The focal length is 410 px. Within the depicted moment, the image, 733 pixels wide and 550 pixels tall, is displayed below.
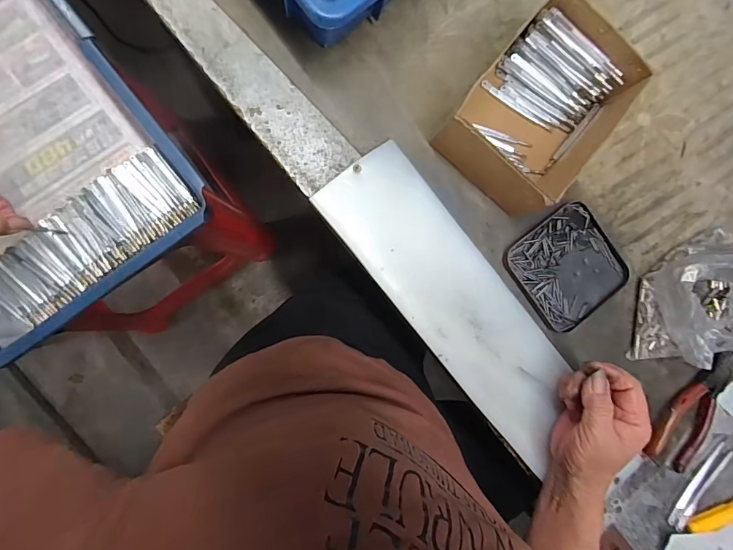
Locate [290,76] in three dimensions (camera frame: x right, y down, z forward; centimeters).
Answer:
(-6.7, -17.7, 36.9)

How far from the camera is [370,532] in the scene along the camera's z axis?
21.3cm

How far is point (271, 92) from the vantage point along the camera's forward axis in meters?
0.368

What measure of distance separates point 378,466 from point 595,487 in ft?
0.668

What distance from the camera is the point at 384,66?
384mm

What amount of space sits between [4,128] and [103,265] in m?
0.200

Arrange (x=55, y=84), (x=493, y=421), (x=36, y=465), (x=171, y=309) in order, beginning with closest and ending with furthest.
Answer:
(x=36, y=465) → (x=493, y=421) → (x=55, y=84) → (x=171, y=309)

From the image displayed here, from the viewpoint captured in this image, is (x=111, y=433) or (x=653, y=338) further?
(x=111, y=433)

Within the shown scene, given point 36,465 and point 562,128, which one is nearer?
point 36,465

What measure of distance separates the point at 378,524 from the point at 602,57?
0.399 m

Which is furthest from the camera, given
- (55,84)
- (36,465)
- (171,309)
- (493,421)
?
(171,309)

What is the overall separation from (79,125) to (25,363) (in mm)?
635

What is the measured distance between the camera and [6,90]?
48.0 centimetres

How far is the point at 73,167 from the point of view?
1.600 feet

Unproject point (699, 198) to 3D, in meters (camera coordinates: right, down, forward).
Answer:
(0.347, -0.079, 0.424)

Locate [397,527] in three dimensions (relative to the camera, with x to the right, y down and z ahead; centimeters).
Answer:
(1.7, 13.7, 22.4)

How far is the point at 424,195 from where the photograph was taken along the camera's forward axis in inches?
14.78

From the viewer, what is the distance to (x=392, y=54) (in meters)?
0.384

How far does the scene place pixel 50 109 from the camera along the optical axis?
490mm

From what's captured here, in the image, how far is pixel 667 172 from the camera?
0.421m

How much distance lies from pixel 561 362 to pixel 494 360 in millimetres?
69

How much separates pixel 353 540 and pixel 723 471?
424 mm
